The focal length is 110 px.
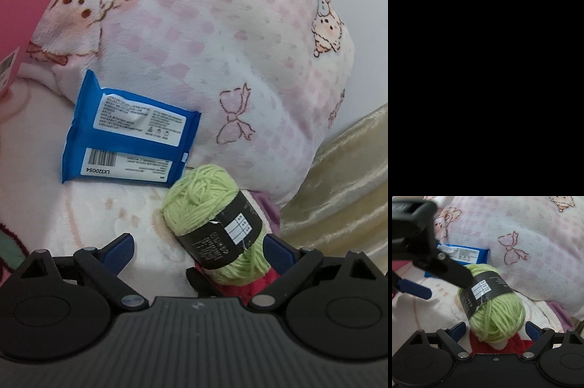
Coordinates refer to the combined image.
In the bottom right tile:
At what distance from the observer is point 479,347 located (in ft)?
0.440

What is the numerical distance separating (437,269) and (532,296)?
216mm

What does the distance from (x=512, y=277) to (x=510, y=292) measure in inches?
4.03

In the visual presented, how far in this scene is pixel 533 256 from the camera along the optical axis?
8.00 inches

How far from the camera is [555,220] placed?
184mm

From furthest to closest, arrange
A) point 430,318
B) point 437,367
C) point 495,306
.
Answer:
1. point 430,318
2. point 495,306
3. point 437,367

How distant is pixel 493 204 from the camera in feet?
0.703

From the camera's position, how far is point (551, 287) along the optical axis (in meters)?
0.207

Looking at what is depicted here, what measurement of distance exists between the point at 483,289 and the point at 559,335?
0.319ft

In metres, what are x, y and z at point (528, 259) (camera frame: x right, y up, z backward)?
(0.082, 0.067, -0.206)

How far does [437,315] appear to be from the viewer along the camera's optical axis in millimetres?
153

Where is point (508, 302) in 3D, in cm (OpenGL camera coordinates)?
(2.3, -1.2, -12.3)

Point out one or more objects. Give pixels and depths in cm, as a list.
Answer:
- pink blanket (408, 314): 13.5 cm
- bow-print pillow (541, 255): 20.0 cm

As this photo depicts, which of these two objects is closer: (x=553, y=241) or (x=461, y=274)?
(x=461, y=274)

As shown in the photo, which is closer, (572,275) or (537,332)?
(537,332)

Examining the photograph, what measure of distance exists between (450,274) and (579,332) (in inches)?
25.61

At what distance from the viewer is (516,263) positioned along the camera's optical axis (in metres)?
0.216

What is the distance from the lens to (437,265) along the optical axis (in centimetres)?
6.5
